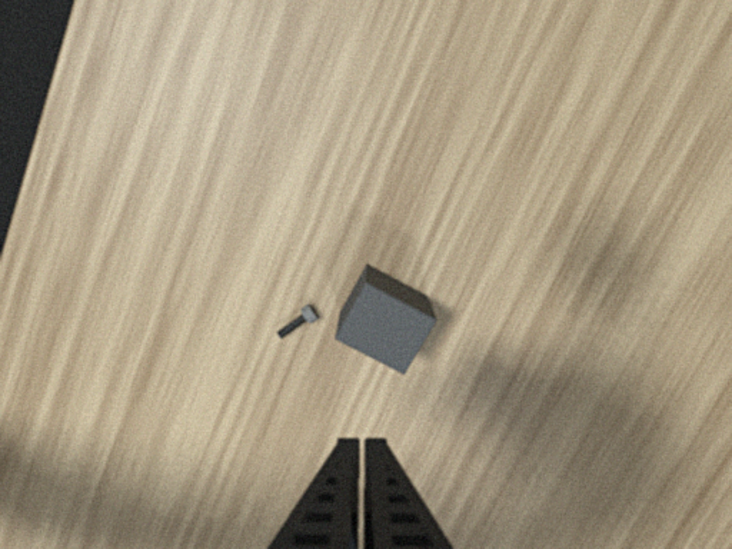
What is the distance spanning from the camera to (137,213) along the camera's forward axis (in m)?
0.332

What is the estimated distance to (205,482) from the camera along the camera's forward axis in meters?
0.371

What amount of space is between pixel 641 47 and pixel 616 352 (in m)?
0.179

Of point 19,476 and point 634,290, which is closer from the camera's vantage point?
point 634,290

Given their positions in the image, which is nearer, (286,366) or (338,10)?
(338,10)

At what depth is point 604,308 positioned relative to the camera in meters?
0.342

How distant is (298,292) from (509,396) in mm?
150

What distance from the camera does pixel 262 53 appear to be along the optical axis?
12.30 inches

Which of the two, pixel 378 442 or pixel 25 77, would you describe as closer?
pixel 378 442

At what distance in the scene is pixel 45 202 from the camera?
331 millimetres

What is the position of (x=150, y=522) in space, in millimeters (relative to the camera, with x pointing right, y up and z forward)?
(-145, -168, 377)

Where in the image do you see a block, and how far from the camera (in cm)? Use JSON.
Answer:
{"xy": [385, 319], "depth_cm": 29.1}

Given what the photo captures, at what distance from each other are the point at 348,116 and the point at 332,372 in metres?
0.156

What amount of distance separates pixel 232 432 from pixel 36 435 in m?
0.128

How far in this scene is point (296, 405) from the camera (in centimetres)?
35.8

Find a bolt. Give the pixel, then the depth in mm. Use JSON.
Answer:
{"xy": [299, 320], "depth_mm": 337}

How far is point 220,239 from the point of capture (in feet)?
1.100

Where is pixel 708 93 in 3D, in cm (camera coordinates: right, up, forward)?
(19.3, 10.2, 31.5)

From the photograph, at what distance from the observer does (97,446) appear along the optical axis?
1.200ft
